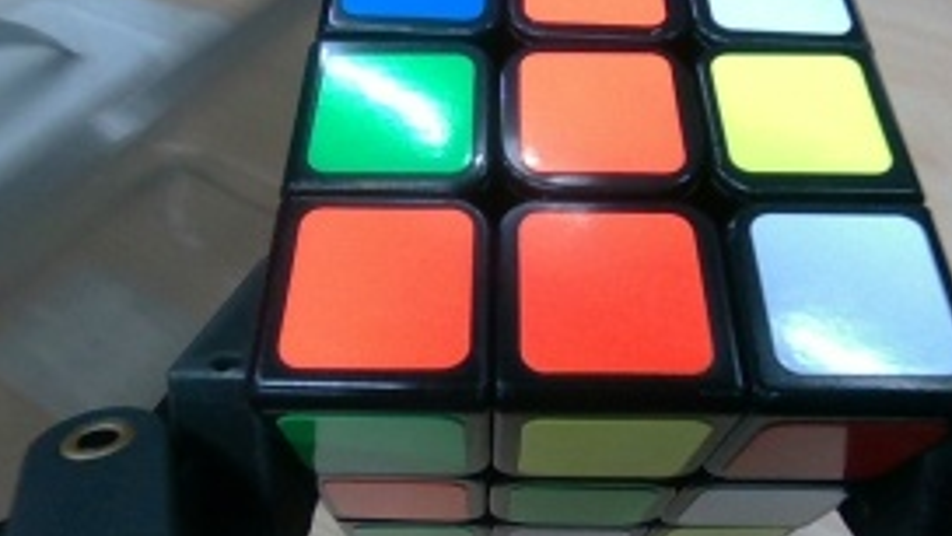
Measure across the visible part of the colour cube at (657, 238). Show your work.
Physical size ~ 6.1 cm
Endpoints: (274, 238), (936, 238)
Size in pixels = 936 - 274 = 662 px
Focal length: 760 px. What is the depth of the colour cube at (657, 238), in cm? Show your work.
Depth = focal length * physical size / size in pixels = 760 * 6.1 / 662 = 7.0 cm
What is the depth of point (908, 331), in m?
0.066
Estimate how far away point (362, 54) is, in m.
0.080
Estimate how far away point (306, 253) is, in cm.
6.8
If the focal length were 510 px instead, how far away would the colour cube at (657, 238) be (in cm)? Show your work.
Depth = focal length * physical size / size in pixels = 510 * 6.1 / 662 = 4.7 cm
